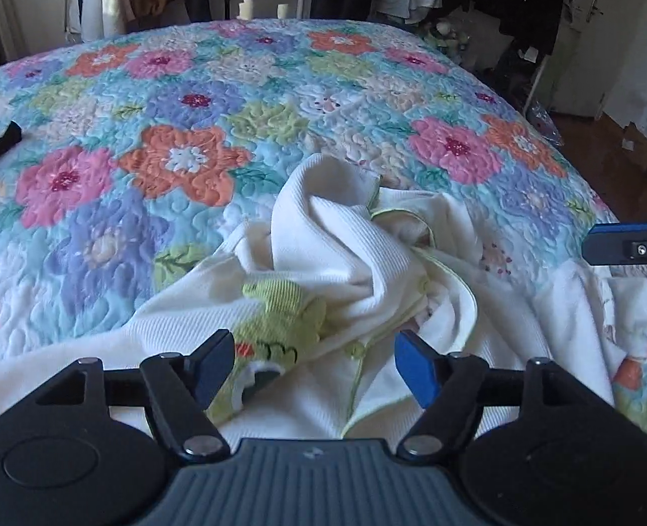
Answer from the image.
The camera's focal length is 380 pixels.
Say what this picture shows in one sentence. The picture shows a black and blue gripper in front of a rumpled white piece of clothing with green trim, lying on a colourful floral quilt.
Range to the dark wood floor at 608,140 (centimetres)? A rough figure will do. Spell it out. two hundred thirty-three centimetres
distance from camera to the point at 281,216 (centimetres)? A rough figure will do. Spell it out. thirty-five centimetres
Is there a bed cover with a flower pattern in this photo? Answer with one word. Yes
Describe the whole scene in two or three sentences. A crumpled white garment with pale green trim and a green cartoon animal design lies on a bed covered with a light blue quilt patterned with colourful flowers. Black gripper parts with blue pads reach in from the bottom of the view, and another dark piece with a blue edge shows at the right. Behind the bed are some clothes, assorted clutter and a patch of brown floor.
